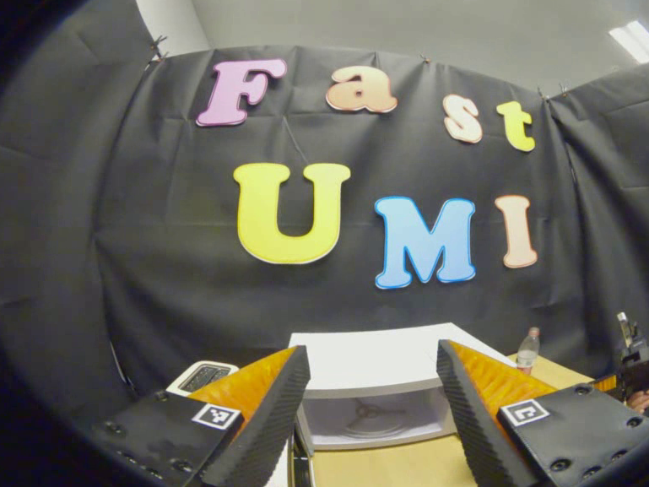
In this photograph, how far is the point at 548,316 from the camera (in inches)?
30.69

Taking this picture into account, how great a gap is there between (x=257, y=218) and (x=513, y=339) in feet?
3.467

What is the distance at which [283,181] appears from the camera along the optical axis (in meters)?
0.774

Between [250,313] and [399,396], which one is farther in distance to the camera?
[250,313]

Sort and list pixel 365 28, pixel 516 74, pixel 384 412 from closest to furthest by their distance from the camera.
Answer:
pixel 384 412
pixel 516 74
pixel 365 28

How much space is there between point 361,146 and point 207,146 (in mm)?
504

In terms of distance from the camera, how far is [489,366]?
105 millimetres

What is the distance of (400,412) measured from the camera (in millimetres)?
509

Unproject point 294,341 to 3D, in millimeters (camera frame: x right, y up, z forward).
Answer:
(-76, -260, 595)

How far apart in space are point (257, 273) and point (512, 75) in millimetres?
1901

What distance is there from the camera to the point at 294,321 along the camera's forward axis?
74.8 cm

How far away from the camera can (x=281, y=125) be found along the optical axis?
2.589 feet

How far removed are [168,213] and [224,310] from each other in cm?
36.5

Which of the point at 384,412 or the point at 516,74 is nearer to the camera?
the point at 384,412

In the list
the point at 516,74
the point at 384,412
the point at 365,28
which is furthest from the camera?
the point at 365,28

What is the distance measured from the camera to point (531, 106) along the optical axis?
0.869m

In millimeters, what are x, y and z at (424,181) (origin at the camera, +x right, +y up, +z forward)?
(324, 230, 821)

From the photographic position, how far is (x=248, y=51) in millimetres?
787

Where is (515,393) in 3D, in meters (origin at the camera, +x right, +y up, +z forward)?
(0.075, -0.075, 0.074)

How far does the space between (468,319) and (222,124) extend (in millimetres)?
1130

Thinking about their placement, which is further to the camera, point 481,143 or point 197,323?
point 481,143

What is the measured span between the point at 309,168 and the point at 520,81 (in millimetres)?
1549

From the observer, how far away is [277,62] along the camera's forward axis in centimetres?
79.6
